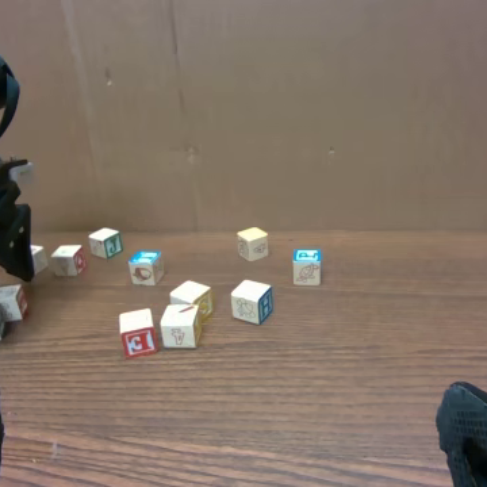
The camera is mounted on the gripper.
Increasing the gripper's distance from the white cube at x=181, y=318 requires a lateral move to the right.
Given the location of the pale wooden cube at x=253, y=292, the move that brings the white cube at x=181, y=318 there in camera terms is 0.067m right, 0.020m up and 0.030m forward.
